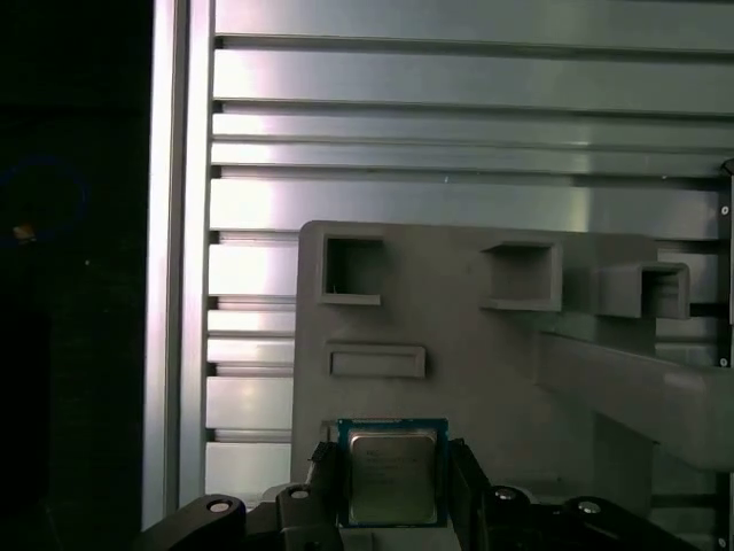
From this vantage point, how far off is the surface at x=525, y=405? approximately 0.27 m
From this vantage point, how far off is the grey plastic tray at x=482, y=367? approximately 0.27 m
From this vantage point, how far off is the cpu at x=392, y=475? approximately 0.15 m
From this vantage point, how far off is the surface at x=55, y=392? approximately 1.11 m
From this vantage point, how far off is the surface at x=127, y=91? approximately 1.11 m
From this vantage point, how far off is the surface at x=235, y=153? approximately 0.28 m
